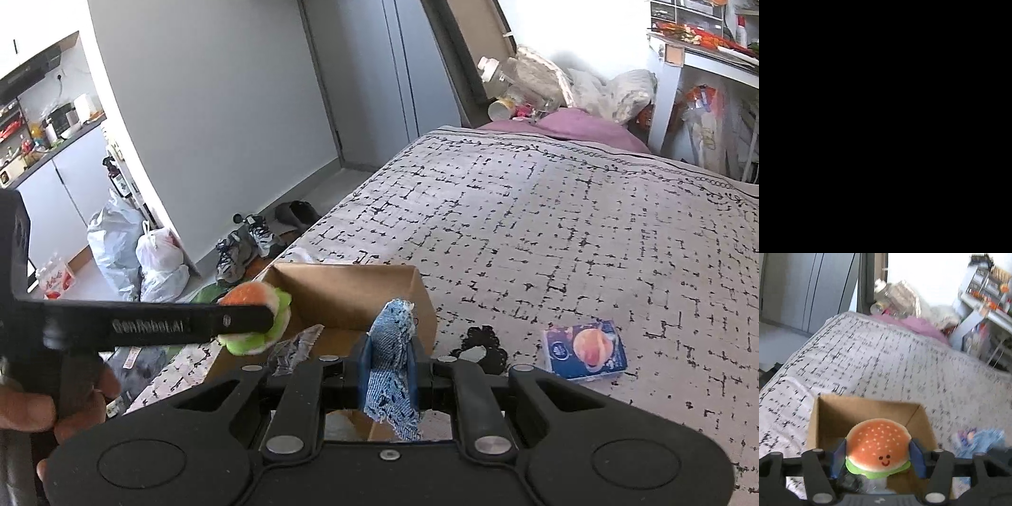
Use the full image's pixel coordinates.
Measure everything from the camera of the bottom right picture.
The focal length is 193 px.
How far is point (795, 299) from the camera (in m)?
1.188
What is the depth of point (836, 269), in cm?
102.9
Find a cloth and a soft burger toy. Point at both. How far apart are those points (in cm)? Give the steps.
Cloth: pixel (982, 440), depth: about 17.3 cm
Soft burger toy: pixel (878, 450), depth: about 13.6 cm
Offset in the image plane: about 10.6 cm
Depth offset = 17.3 - 13.6 = 3.7 cm
Total distance = sqrt(offset in the image plane^2 + depth offset^2) = sqrt(10.6^2 + 3.7^2) = 11.2 cm
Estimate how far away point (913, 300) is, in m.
0.810
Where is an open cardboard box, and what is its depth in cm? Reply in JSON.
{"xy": [868, 409], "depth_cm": 27.3}
